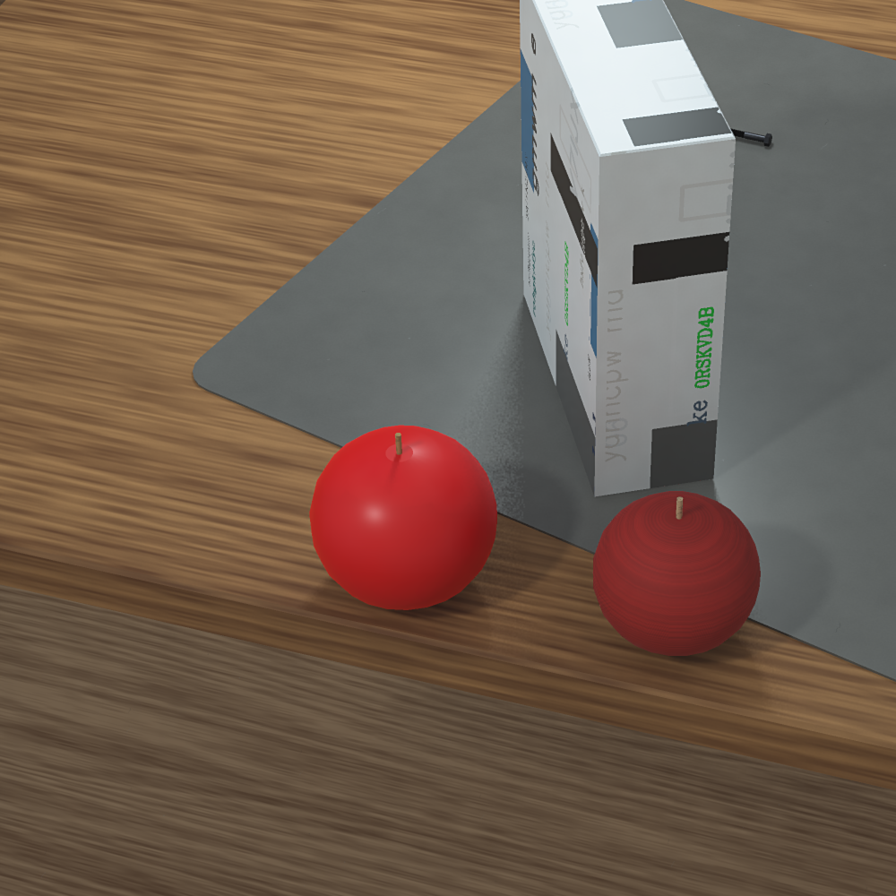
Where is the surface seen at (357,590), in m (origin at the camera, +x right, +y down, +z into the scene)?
(-0.038, 0.060, 0.897)

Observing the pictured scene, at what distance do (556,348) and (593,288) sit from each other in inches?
4.53

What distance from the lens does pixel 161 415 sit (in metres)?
1.030

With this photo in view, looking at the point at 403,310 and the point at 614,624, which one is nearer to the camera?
the point at 614,624

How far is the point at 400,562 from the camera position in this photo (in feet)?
2.884

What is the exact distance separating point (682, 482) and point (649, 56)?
0.649 ft

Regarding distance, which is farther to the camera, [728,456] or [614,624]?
[728,456]

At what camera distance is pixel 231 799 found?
2.049 metres

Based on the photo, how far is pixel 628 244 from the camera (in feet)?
2.892

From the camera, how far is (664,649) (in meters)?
0.873

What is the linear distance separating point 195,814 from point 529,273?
3.625 feet

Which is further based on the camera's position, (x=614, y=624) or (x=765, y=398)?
(x=765, y=398)

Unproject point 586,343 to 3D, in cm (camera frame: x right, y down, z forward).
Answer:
(6.1, -4.6, 93.7)

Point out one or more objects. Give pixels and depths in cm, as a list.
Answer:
- bolt (753, 136): 118.5 cm

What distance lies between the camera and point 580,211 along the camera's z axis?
0.907 m

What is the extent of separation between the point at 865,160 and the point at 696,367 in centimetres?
29.4

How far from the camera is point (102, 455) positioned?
3.312ft

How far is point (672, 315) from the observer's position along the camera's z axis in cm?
91.1
